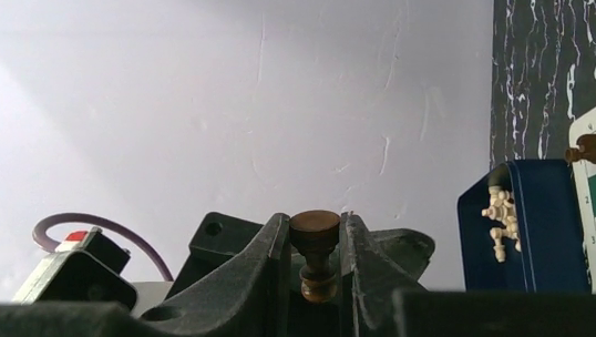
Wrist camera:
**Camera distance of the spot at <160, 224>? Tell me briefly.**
The spot at <160, 224> lies at roughly 29 inches from the camera.

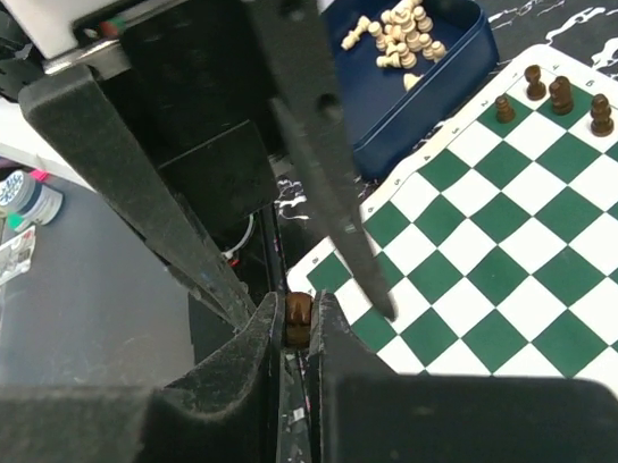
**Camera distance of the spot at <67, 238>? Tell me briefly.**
The spot at <67, 238> lies at roughly 30 inches from the camera.

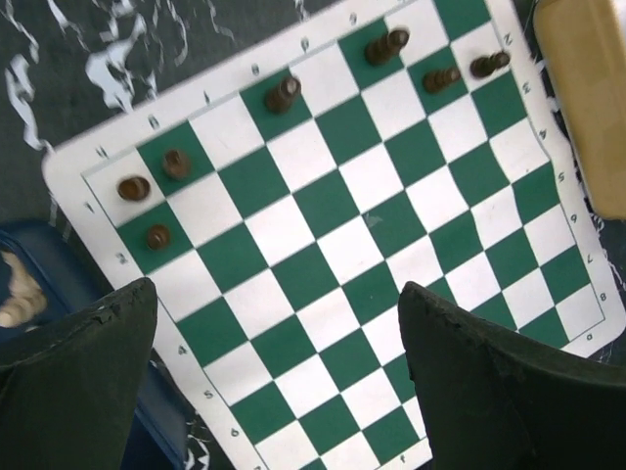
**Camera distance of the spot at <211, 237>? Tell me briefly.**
The spot at <211, 237> lies at roughly 11 inches from the camera.

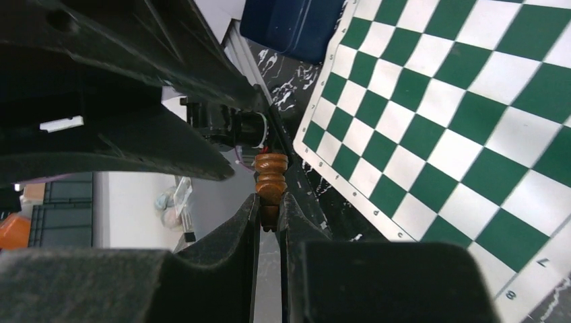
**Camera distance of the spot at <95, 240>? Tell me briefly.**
The spot at <95, 240> lies at roughly 77 inches from the camera.

